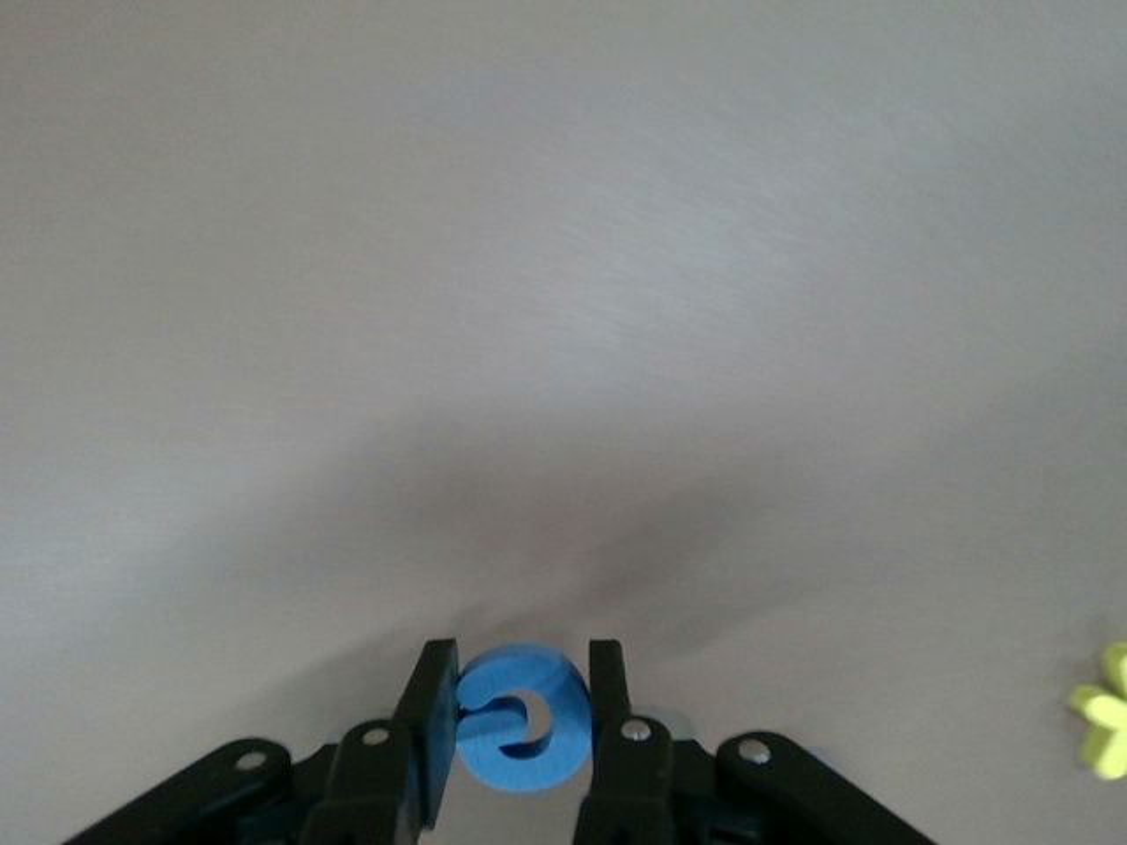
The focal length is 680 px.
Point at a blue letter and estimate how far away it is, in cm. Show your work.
Location: (522, 719)
Edges: (524, 643), (524, 793)
Apparent size = 793 - 643 = 150 px
True size ≈ 3.3 cm
Depth = focal length × true size / apparent size = 680 × 3.3 / 150 = 15.0 cm
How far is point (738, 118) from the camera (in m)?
0.179
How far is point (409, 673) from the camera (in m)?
0.192
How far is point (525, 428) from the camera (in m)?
0.186
